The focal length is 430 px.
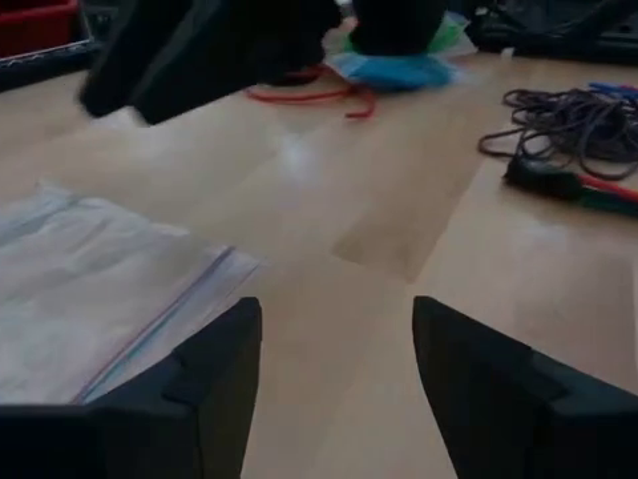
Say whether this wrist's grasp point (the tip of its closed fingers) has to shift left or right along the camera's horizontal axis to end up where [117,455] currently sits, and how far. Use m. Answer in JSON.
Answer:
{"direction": "left", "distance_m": 0.024}

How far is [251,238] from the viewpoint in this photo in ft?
0.74

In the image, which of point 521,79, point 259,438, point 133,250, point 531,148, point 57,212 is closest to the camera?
point 259,438

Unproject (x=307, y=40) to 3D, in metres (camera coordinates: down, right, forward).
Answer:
(-0.082, -0.005, 0.177)

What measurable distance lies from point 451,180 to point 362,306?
0.435 feet

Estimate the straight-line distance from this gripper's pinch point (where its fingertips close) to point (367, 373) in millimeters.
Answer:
57

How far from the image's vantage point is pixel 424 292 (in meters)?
0.19

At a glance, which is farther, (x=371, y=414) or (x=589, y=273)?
(x=589, y=273)

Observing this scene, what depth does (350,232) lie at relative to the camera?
23.0 cm

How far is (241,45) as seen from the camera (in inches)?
6.48

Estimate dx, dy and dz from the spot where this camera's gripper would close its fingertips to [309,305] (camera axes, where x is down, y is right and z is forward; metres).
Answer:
(0.008, -0.010, 0.075)

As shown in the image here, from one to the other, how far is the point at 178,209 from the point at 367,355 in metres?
0.14

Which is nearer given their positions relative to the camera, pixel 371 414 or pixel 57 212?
pixel 371 414

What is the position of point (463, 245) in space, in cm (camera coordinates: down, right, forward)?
(0.3, 7.3, 22.2)

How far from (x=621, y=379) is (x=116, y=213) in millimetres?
251

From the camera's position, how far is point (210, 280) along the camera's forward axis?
0.650 feet

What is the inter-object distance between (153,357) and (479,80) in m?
0.43

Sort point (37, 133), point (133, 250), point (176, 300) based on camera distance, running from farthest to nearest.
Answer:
1. point (37, 133)
2. point (133, 250)
3. point (176, 300)

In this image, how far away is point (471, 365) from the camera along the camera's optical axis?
78 millimetres

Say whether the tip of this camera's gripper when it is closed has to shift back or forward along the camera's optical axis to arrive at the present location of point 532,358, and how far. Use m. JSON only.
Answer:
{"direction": "back", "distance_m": 0.035}

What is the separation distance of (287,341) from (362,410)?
40mm

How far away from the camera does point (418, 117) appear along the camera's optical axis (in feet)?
1.21

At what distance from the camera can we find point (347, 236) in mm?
228

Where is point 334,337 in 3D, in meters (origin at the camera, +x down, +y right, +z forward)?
(0.039, 0.006, 0.171)

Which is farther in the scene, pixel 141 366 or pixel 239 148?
pixel 239 148

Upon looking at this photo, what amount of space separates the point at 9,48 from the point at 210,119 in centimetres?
102.8

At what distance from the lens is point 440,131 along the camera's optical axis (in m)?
0.34
